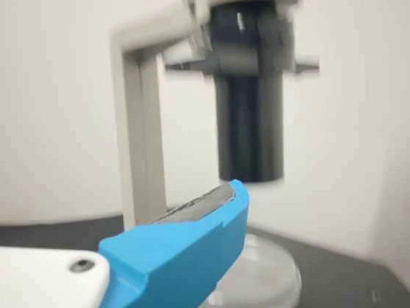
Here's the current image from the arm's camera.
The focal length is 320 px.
farther from camera: the spot at pixel (88, 171) or the spot at pixel (396, 132)? Tell me briefly. The spot at pixel (88, 171) is deeper.
farther from camera: the spot at pixel (402, 249) or the spot at pixel (13, 172)? Tell me briefly. The spot at pixel (13, 172) is deeper.
farther from camera: the spot at pixel (368, 131) or the spot at pixel (221, 78)? Tell me briefly. The spot at pixel (368, 131) is deeper.
Let me know the depth of the spot at pixel (79, 157). Tell me briefly. That's 90.0 centimetres.
what is distance between the spot at pixel (13, 172) and the spot at pixel (221, 78)
Tell me briefly. Roughly 90.8 centimetres in a straight line.
Judging from the image, how far is the spot at pixel (79, 157) from the spot at pixel (88, 171)? Tell me briefly. Best guess: 4.3 centimetres.
